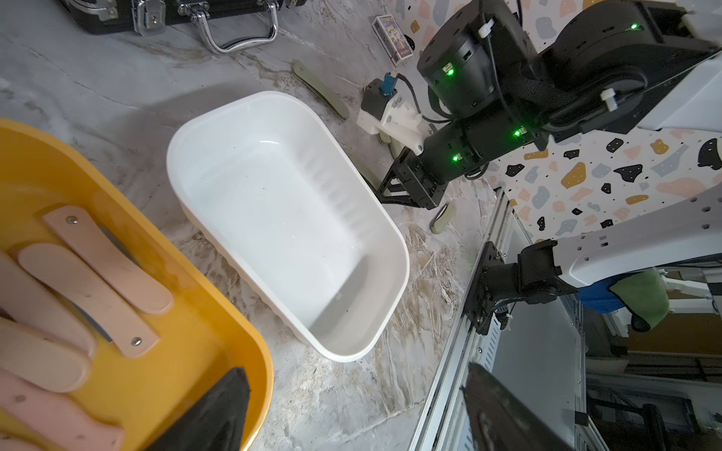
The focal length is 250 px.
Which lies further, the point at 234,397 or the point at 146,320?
the point at 146,320

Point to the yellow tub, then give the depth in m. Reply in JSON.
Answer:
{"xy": [251, 352], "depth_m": 0.197}

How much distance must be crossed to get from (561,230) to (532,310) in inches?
8.98

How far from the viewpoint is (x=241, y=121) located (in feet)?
0.79

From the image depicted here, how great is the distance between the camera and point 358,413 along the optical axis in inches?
11.51

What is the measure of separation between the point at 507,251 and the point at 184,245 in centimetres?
67.5

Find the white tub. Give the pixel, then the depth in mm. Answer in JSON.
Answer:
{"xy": [399, 241], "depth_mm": 308}

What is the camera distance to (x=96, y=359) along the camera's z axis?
0.18 meters

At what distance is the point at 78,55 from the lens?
215 mm

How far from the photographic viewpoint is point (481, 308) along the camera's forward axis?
1.549 feet

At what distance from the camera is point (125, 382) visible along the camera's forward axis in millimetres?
184

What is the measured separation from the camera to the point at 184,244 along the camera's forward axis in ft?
0.75

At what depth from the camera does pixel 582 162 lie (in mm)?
588

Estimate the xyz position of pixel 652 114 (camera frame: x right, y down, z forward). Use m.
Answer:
(0.217, -0.083, 0.187)

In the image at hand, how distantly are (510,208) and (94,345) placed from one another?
830 millimetres

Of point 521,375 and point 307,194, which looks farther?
point 521,375

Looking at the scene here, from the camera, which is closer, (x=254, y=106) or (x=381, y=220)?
(x=254, y=106)

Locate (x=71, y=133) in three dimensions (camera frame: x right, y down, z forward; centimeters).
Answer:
(-22.7, -7.6, 20.1)

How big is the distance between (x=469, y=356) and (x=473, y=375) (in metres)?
0.41
